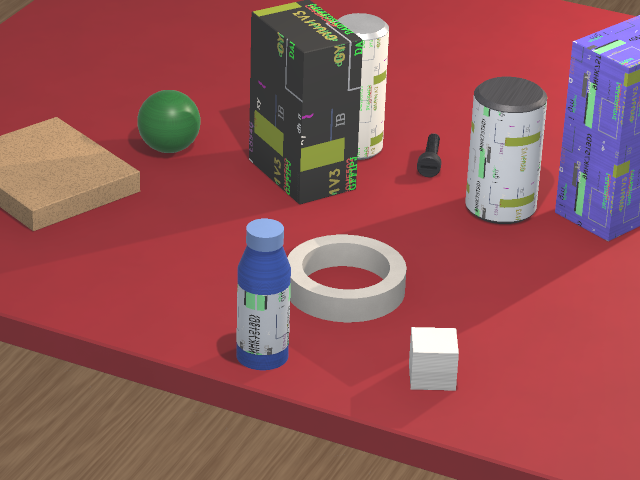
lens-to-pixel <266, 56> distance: 1.94 metres.
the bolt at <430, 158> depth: 1.99 metres.
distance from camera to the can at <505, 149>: 1.89 metres.
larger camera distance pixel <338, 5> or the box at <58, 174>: Pixel <338, 5>.
